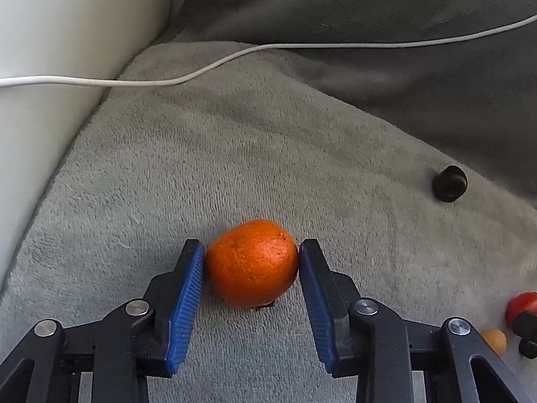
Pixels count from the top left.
| the tangerine seen at (253, 269) measured width | 4 centimetres |
| viewer distance to the grey blanket seen at (258, 144) | 16 centimetres |
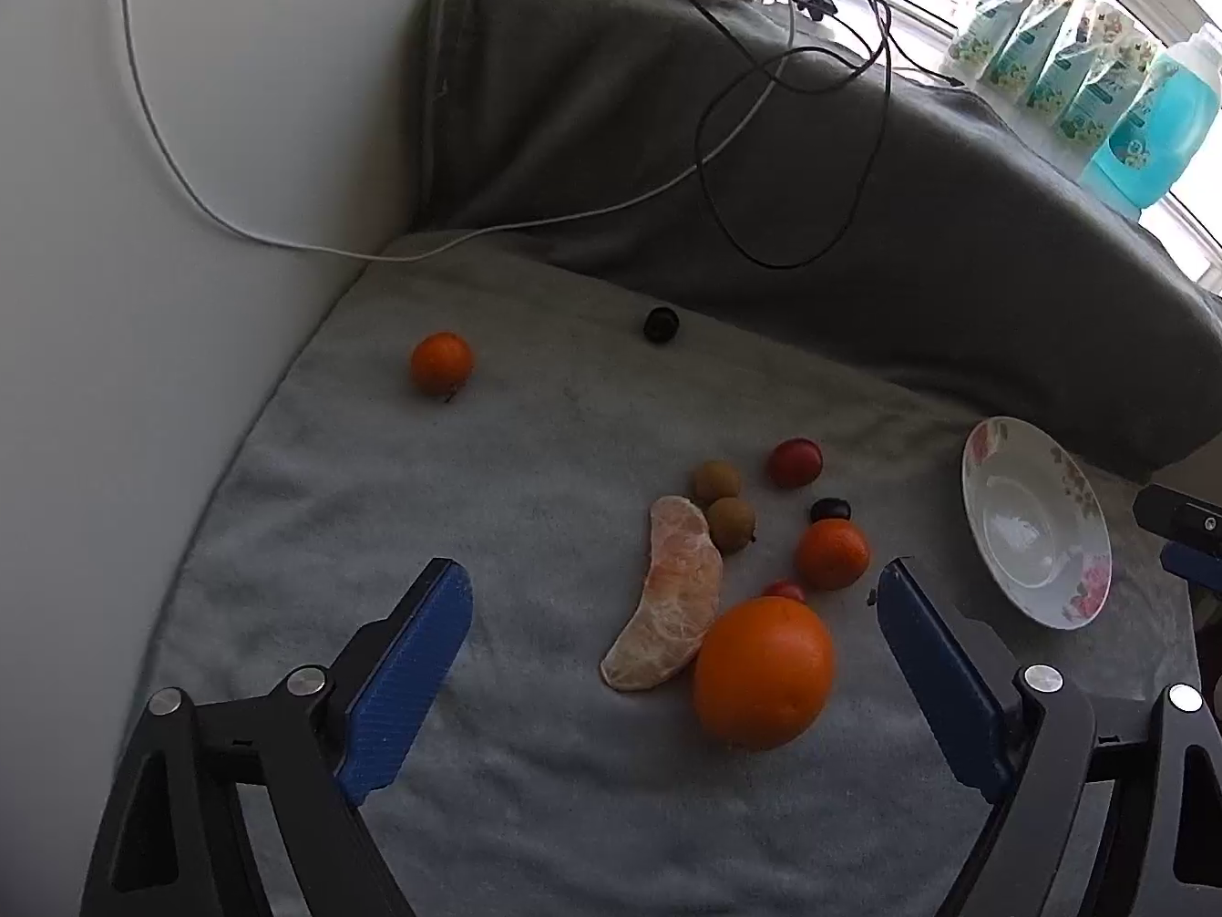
| viewer distance to the mandarin seen at (833, 553) | 29 centimetres |
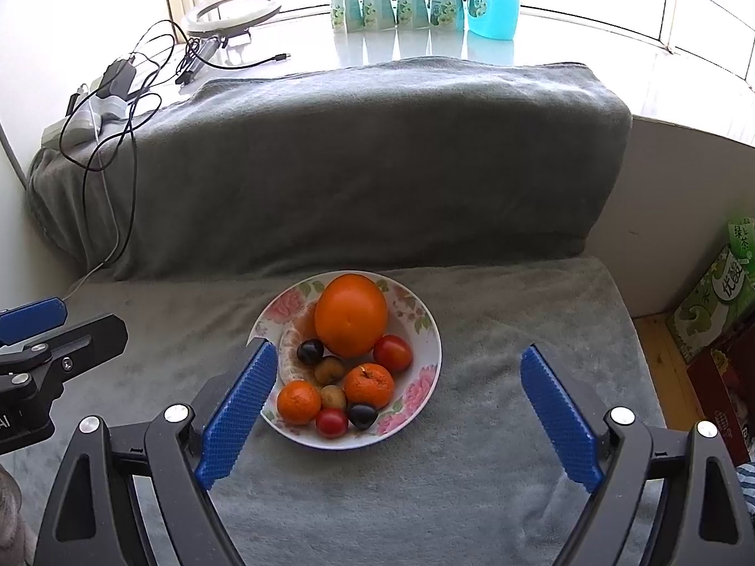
| viewer distance to the grey blanket seen at (450, 511) | 21 centimetres |
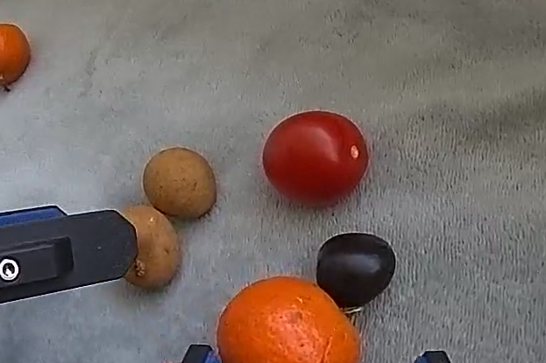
| viewer distance to the bigger red tomato seen at (315, 157) | 16 centimetres |
